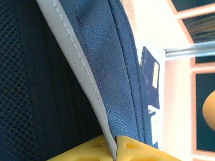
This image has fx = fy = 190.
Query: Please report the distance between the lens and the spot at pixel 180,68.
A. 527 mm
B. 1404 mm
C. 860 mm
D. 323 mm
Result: C
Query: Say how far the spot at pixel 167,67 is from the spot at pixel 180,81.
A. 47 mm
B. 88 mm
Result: B
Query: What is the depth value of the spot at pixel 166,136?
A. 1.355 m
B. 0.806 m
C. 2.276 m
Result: B
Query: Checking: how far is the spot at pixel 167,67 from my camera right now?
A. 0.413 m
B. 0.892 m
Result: B
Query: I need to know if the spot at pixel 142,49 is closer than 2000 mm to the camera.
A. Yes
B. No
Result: A
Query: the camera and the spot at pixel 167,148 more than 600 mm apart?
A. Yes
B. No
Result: A
